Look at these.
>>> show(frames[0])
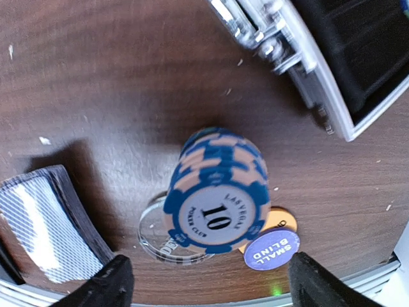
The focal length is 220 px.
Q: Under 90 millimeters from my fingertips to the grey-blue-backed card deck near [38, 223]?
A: No
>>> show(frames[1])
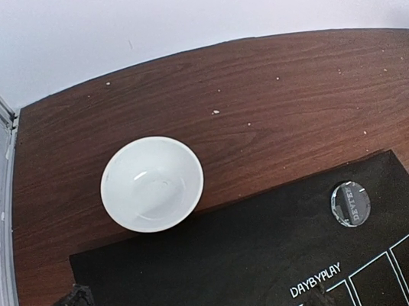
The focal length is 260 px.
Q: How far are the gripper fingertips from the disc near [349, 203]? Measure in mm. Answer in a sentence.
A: Right now, the disc near [349, 203] is 290 millimeters from the gripper tips.
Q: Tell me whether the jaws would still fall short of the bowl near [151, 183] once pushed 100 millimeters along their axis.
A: Yes
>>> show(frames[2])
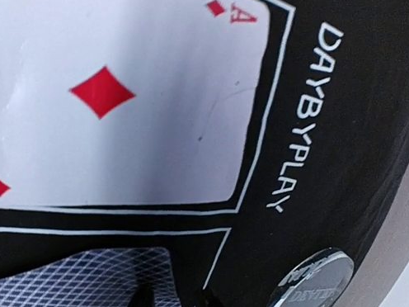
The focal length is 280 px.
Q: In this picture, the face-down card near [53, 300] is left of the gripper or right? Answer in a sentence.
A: Relative to my fingers, the face-down card near [53, 300] is on my left.
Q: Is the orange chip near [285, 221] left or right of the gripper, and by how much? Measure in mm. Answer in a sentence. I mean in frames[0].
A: Taken left-right from the claw, the orange chip near [285, 221] is located 57 millimeters right.
